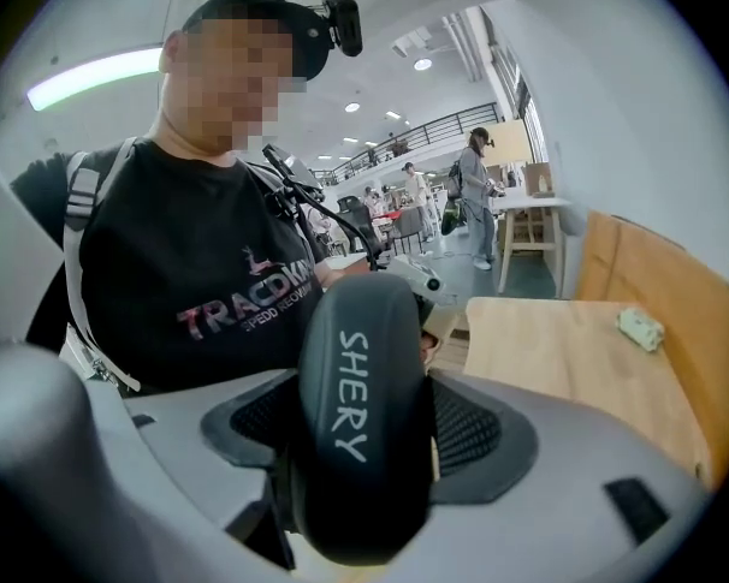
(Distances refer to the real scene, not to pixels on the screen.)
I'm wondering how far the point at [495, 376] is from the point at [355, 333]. 0.497 m
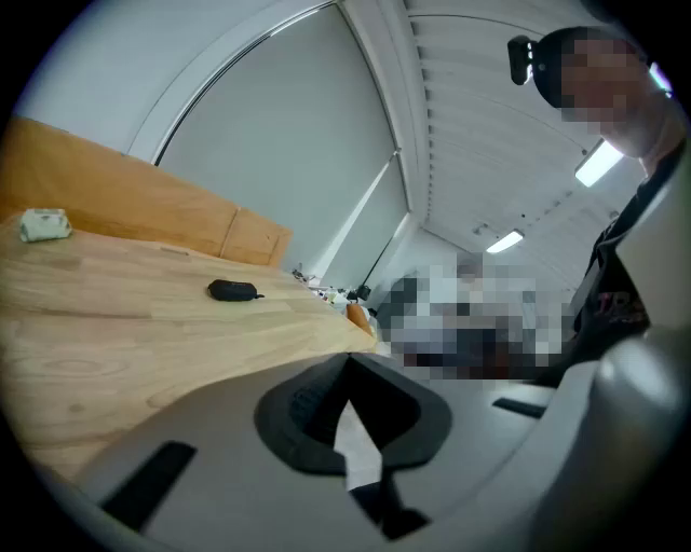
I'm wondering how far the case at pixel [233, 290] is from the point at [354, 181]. 1.529 m
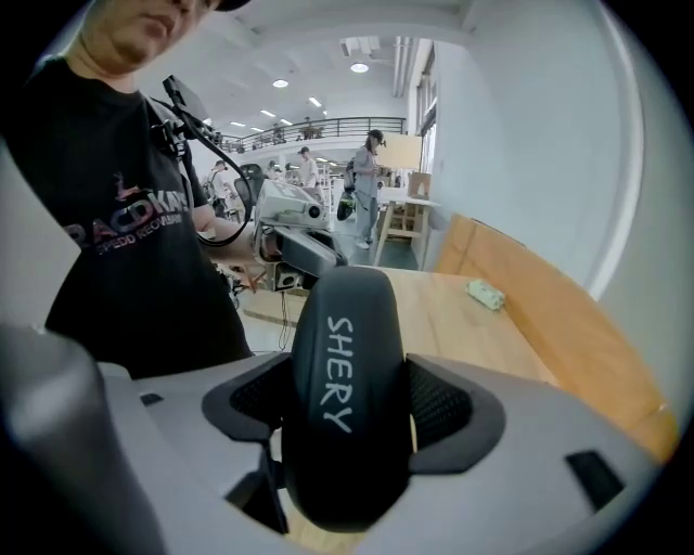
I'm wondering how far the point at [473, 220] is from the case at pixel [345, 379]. 1.279 m
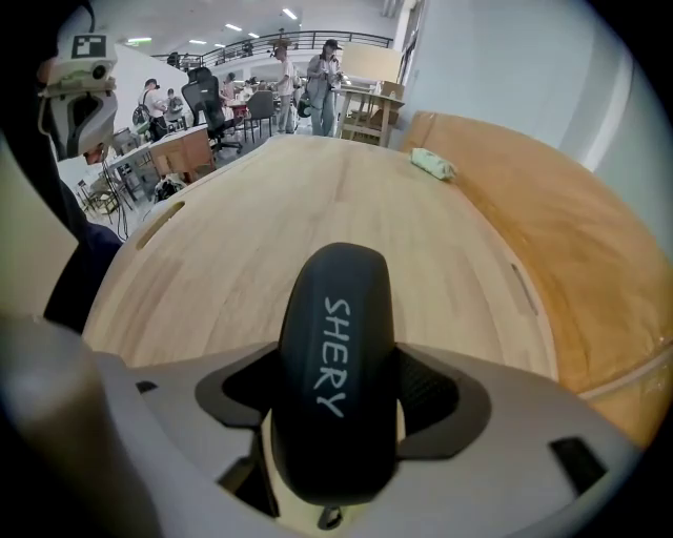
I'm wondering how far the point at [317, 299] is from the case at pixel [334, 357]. 0.036 m
